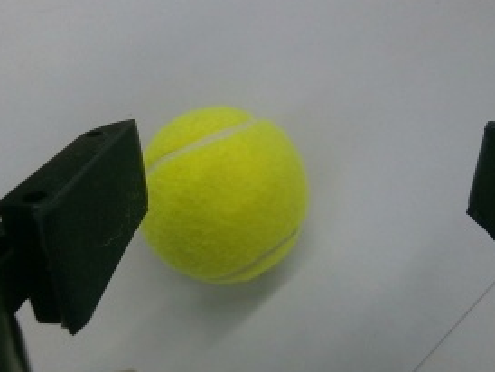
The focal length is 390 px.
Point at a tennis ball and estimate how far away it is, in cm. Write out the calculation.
Location: (223, 161)
Edge pixels: (220, 283), (229, 108)
Span in the image = sqrt((229 - 220)^2 + (283 - 108)^2) = 175 px
Real span: about 6.2 cm
Depth = focal length * real span / span in the image = 390 * 6.2 / 175 = 13.8 cm
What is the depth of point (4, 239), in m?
0.066
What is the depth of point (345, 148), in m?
0.202
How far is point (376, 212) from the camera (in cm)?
19.1
